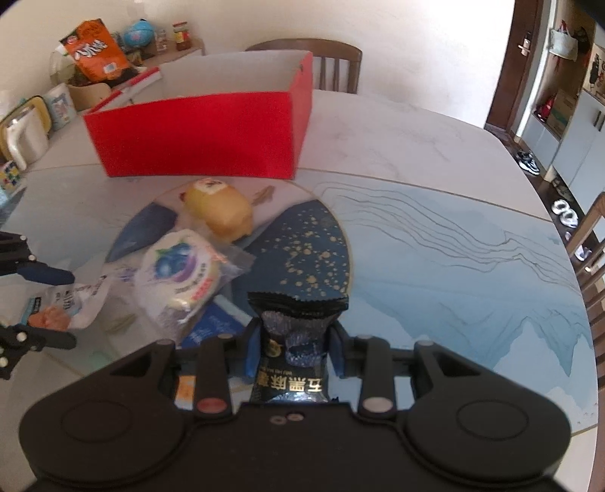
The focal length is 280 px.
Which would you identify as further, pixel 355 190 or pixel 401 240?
pixel 355 190

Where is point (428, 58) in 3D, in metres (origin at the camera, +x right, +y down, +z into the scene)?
(0.522, -0.791, 0.811)

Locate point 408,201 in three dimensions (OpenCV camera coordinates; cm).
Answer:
(12.5, -6.4, 29.2)

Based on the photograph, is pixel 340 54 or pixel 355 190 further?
pixel 340 54

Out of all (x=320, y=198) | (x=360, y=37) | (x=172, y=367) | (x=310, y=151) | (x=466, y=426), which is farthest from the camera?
(x=360, y=37)

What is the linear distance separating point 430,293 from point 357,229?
92 millimetres

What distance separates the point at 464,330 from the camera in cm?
19.8

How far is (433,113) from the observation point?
457mm

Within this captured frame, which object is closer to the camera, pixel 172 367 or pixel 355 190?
pixel 172 367

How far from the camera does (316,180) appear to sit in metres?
0.311

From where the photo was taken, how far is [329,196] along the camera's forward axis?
0.293 meters

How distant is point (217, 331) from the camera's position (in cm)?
18.7

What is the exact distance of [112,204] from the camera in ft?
0.975

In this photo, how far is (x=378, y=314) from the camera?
21.0 cm

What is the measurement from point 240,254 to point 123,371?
152mm

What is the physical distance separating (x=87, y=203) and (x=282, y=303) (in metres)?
0.340

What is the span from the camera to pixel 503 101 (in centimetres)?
191.9

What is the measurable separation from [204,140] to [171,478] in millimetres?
304

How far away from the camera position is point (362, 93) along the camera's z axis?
1015 millimetres

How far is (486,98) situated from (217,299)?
130.3 centimetres

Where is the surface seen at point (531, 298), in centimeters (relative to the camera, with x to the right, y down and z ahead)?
(24.2, 4.0, 21.2)

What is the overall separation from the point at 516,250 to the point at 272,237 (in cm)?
27.5

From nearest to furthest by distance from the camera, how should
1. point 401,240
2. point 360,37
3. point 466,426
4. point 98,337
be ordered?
point 466,426 → point 98,337 → point 401,240 → point 360,37
